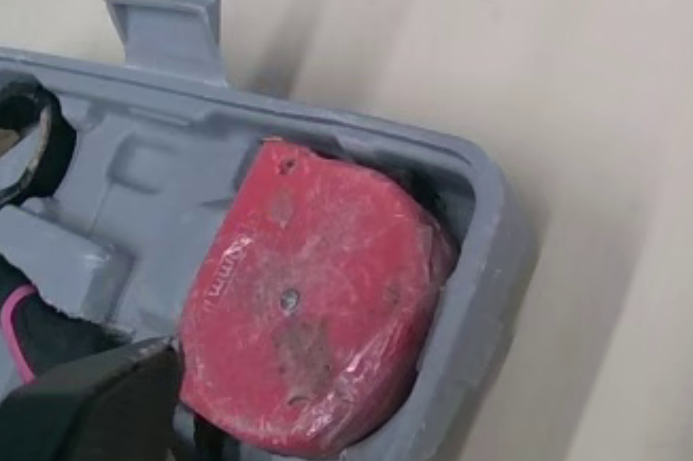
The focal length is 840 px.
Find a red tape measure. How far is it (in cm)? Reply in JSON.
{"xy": [313, 302], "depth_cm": 16.0}
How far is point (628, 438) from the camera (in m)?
0.15
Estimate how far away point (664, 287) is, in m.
0.15
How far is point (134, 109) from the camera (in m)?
0.23
